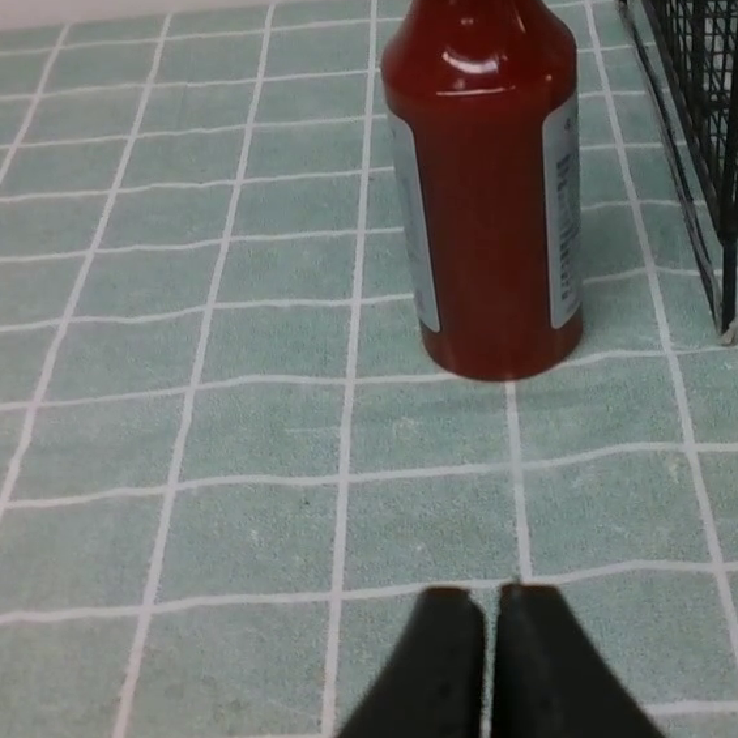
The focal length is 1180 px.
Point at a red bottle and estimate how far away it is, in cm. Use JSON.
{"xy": [482, 170], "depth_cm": 30.9}
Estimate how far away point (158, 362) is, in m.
0.38
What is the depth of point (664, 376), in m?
0.36
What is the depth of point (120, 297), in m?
0.41
